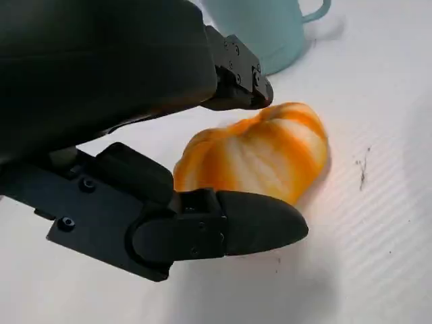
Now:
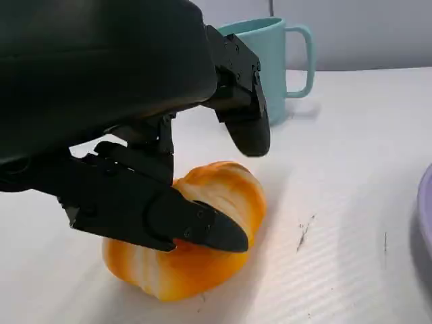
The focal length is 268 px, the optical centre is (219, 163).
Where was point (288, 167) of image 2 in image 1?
[326, 102]
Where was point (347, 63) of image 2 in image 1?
out of view
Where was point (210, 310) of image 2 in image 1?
[287, 268]
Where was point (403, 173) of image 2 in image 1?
out of view
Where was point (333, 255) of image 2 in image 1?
[401, 185]
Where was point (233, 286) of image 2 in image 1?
[303, 240]
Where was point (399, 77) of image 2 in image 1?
out of view
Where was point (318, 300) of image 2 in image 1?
[396, 235]
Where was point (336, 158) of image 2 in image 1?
[378, 77]
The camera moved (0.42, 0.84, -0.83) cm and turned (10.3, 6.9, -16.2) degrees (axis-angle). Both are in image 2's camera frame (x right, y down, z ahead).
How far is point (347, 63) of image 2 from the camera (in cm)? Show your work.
In image 1: out of view, so can't triangulate
Depth ≈ 40.7 cm
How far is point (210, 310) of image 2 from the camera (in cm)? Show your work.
In image 1: (287, 268)
Lens distortion: small
With the camera's turn undone = (287, 268) rotated by (-10.3, -6.9, 16.2) degrees = (217, 337)
Shift in y = 337 - 310 = 27 px
Pixels from centre = 337 - 163 = 174 px
Depth = (focal length × move down - pixels from centre × move ahead) / shift = (268 × 0.84 - 174 × (-0.83)) / 27 = (225.12 - (-144.42)) / 27 = 369.54 / 27 = 13.7 cm
